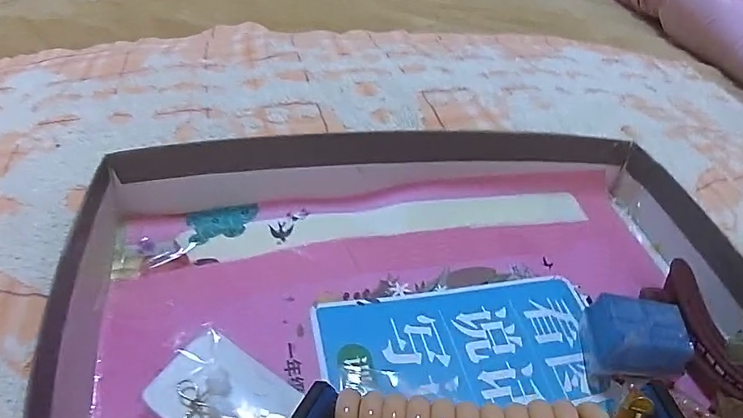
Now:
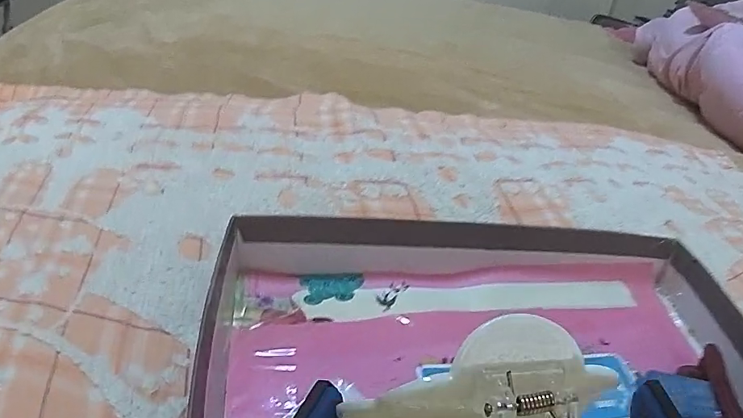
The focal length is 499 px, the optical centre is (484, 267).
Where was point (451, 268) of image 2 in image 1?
[359, 188]
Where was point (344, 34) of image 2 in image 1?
out of view
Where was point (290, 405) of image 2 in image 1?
[162, 365]
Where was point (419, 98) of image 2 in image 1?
[346, 20]
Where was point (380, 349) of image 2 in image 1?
[269, 289]
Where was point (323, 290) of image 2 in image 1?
[210, 228]
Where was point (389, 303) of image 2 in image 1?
[284, 234]
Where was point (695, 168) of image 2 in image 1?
[656, 77]
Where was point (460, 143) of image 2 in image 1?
[384, 57]
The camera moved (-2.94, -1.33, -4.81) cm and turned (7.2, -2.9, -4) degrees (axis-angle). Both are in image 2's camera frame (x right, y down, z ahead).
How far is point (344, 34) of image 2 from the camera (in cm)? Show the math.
Same point in image 1: out of view, so can't triangulate
Estimated depth ≈ 74.2 cm
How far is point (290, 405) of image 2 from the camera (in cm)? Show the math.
Same point in image 1: (162, 365)
Lens distortion: too large to triangulate
Estimated depth ≈ 20.5 cm
